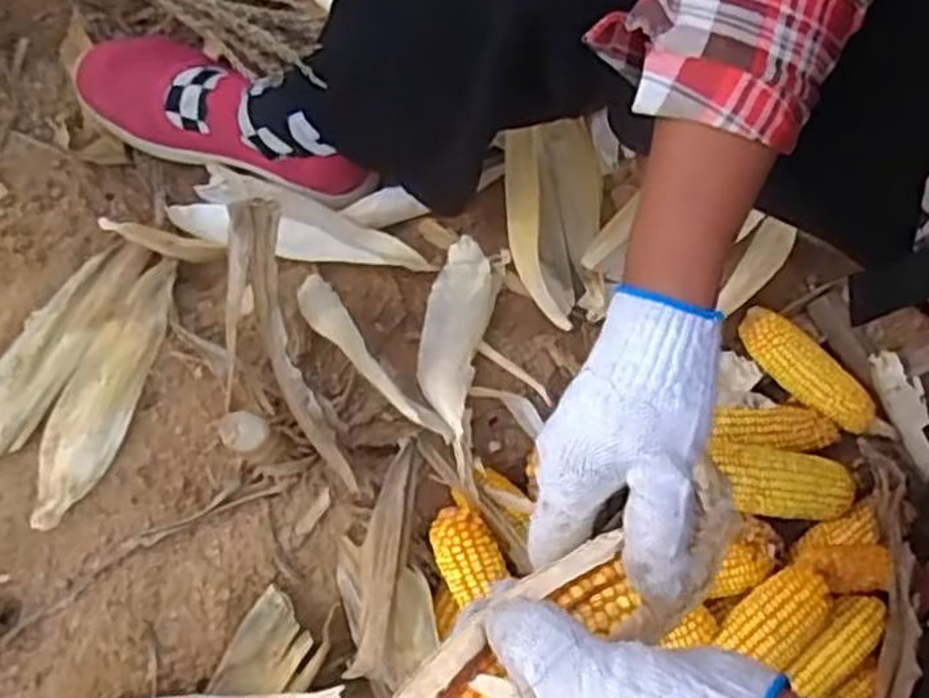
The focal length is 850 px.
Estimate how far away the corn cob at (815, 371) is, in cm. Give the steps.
Opposite edges: (748, 309), (888, 437)
Real size ~ 16.3 cm
Size in pixels = sqrt((888 - 748)**2 + (437 - 309)**2) = 190 px
Depth = focal length * real size / size in pixels = 850 * 16.3 / 190 = 72.9 cm
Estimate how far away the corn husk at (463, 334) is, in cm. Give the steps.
Opposite edges: (477, 243), (434, 410)
Real size ~ 14.1 cm
Size in pixels = sqrt((477 - 434)**2 + (410 - 243)**2) = 172 px
Depth = focal length * real size / size in pixels = 850 * 14.1 / 172 = 69.7 cm
